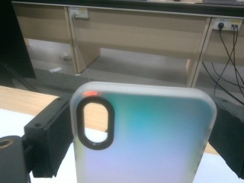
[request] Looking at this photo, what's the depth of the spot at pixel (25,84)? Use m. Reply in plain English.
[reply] I'd say 1.43m.
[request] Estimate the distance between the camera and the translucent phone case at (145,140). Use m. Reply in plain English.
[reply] 0.08m, roughly.
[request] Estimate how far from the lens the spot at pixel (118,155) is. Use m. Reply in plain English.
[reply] The spot at pixel (118,155) sits about 0.09m away.
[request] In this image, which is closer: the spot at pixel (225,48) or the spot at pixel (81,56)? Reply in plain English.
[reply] The spot at pixel (225,48), it seems.
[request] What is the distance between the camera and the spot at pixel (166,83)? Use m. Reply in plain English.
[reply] It's roughly 1.76m from the lens.
